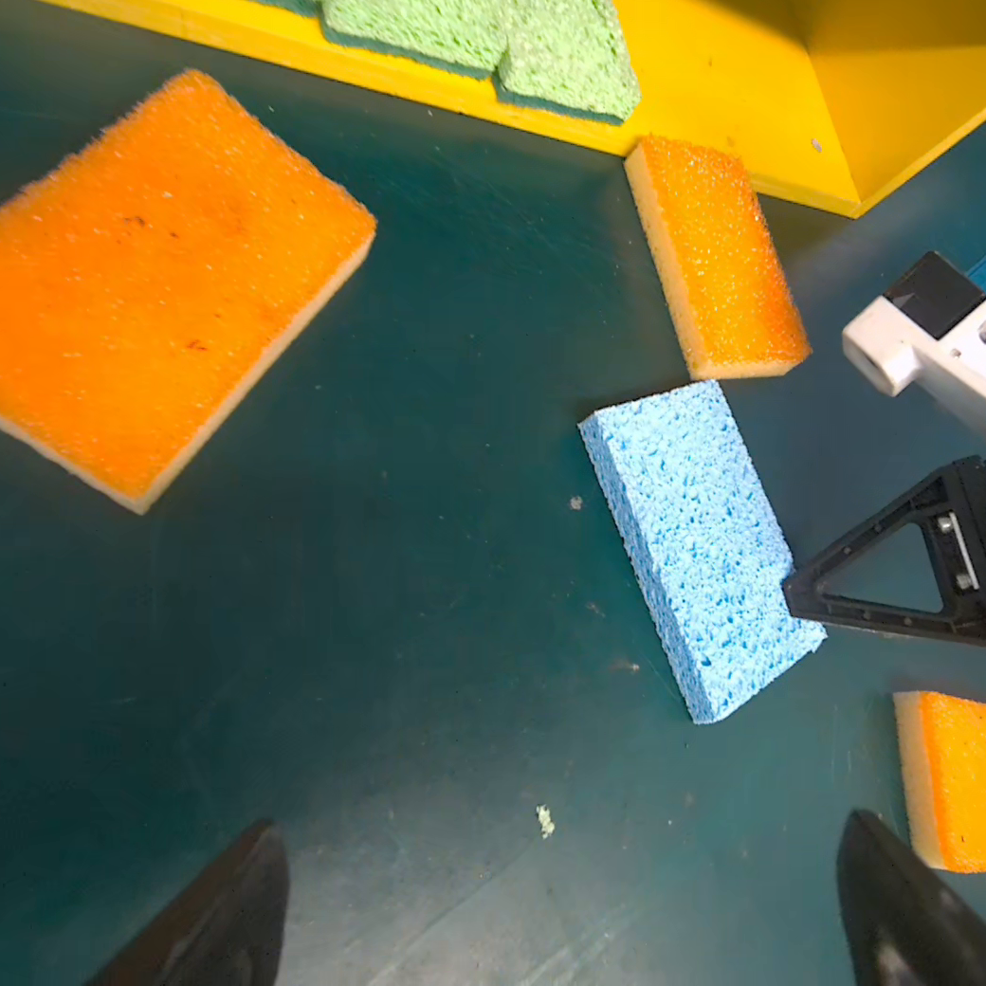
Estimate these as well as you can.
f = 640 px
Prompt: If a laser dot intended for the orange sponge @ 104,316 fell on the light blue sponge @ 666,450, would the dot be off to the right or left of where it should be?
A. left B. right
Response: B.

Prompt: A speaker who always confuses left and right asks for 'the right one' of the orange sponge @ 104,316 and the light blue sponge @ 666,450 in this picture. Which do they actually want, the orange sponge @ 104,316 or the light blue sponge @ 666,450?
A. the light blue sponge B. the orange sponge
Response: B.

